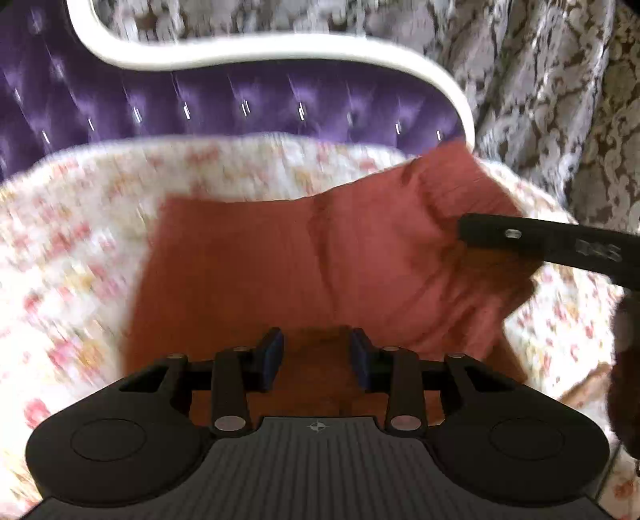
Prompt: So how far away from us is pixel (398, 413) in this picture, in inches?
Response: 2.5in

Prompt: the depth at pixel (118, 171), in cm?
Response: 33.6cm

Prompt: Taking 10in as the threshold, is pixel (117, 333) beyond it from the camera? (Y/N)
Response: N

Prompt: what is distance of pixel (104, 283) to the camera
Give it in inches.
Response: 8.0in

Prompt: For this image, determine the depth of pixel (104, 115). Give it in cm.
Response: 37.0cm

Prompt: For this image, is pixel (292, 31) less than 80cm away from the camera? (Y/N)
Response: Y

